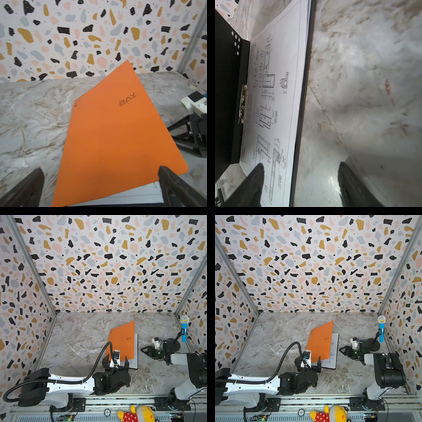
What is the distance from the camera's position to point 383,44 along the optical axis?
0.282ft

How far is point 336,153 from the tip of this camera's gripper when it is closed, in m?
0.03

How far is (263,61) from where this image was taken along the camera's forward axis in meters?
0.21

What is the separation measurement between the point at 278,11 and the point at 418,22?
191 mm

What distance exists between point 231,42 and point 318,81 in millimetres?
233

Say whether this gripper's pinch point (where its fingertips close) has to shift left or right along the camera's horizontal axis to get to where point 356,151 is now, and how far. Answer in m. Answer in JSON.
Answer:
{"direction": "right", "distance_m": 0.043}

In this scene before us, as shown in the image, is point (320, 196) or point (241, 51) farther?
point (241, 51)

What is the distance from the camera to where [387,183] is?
81mm

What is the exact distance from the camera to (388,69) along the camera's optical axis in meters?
0.08

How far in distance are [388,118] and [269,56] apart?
192 mm

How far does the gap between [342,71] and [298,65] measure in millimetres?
61

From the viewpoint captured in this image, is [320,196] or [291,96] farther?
[291,96]

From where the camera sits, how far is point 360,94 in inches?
3.71

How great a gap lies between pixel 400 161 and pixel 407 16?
8.2cm

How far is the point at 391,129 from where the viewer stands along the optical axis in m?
0.08

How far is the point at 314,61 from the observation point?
0.13 meters

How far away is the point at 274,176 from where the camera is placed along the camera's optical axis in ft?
0.54

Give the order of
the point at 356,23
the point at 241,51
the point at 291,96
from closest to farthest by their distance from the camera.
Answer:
1. the point at 356,23
2. the point at 291,96
3. the point at 241,51

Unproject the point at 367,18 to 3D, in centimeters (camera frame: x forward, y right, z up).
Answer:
(9.4, 3.6, 6.0)

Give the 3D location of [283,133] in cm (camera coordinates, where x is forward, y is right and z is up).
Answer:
(15.3, -4.8, -3.9)

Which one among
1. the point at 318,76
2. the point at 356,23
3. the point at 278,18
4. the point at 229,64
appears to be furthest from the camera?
the point at 229,64

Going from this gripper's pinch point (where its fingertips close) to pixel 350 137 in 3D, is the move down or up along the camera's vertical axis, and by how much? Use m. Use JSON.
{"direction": "up", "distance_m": 0.025}

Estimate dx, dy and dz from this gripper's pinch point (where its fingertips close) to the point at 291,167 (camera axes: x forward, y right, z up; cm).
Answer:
(4.6, -1.8, -2.4)

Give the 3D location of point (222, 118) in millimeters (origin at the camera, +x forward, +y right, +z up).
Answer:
(212, -197, -29)

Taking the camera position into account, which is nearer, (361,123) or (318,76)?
(361,123)

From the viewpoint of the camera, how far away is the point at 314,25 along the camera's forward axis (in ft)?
0.42

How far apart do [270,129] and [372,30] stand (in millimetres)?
170
